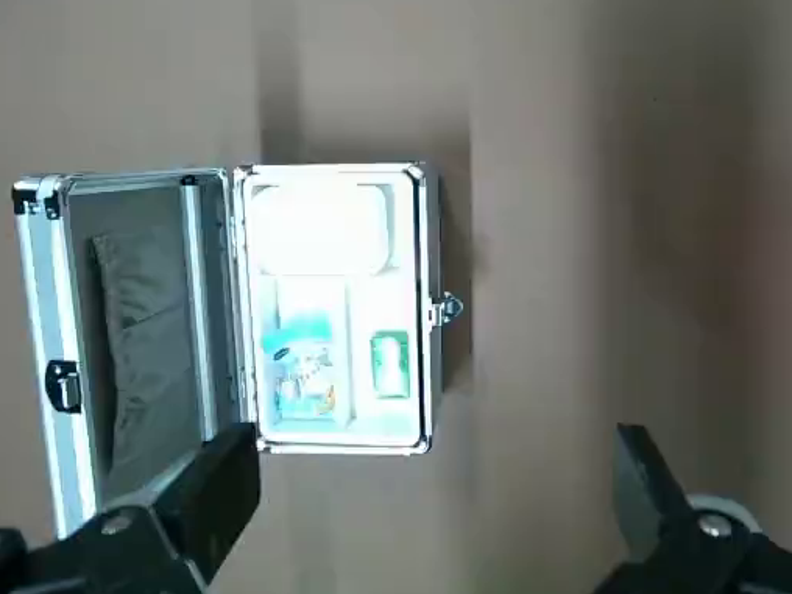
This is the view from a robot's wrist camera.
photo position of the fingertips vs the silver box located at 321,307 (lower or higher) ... lower
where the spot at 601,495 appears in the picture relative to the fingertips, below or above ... below
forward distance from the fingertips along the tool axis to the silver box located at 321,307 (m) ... 0.38
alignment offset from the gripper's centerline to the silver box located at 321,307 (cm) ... left 13; down 6
